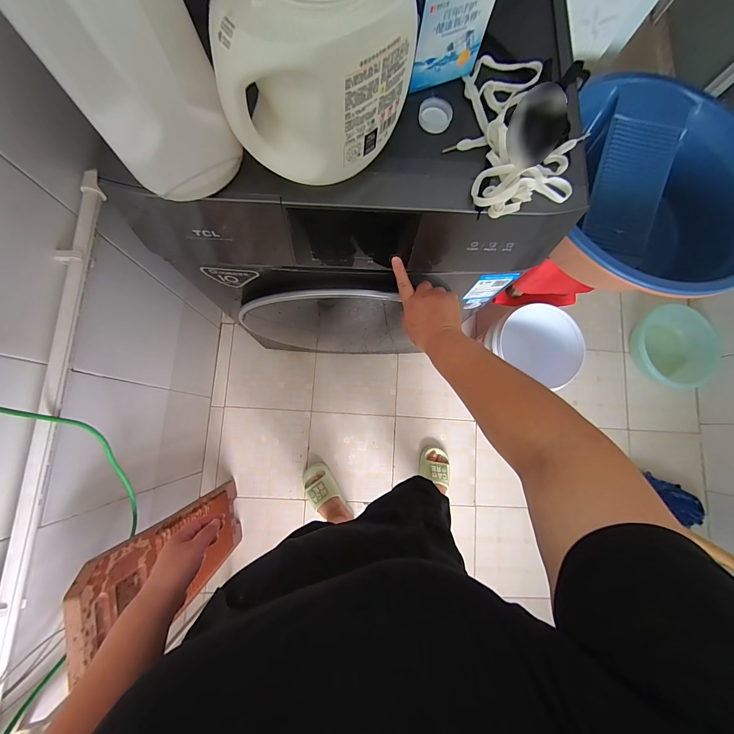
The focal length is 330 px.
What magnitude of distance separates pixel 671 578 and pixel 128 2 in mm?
505

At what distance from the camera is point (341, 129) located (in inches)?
12.41

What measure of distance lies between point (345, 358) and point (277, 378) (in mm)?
258

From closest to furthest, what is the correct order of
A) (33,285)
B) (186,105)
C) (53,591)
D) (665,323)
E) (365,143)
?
1. (186,105)
2. (365,143)
3. (33,285)
4. (53,591)
5. (665,323)

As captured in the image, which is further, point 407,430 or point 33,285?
point 407,430

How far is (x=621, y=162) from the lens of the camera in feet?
2.443

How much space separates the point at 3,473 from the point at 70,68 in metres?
0.516

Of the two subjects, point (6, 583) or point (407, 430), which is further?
point (407, 430)

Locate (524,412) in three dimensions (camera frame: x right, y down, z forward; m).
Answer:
(0.150, 0.044, 0.317)

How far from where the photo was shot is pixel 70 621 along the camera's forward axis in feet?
1.609

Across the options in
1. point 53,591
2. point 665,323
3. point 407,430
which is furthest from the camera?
point 665,323

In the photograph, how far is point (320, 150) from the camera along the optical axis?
32.6cm

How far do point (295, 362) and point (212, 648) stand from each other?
102.9cm

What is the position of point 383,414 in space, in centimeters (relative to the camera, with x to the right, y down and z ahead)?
(5.9, 17.2, 121.9)

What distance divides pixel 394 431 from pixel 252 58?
1089 millimetres

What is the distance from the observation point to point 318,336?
1181 mm

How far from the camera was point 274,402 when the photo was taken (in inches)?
47.44

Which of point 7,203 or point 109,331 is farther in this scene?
point 109,331

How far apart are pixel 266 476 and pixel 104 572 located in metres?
0.634

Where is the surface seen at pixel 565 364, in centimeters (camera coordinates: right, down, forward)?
(63.4, -0.7, 106.4)

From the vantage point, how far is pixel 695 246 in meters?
0.737

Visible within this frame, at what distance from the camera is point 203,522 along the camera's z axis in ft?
1.585

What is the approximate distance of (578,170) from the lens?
42.4 centimetres
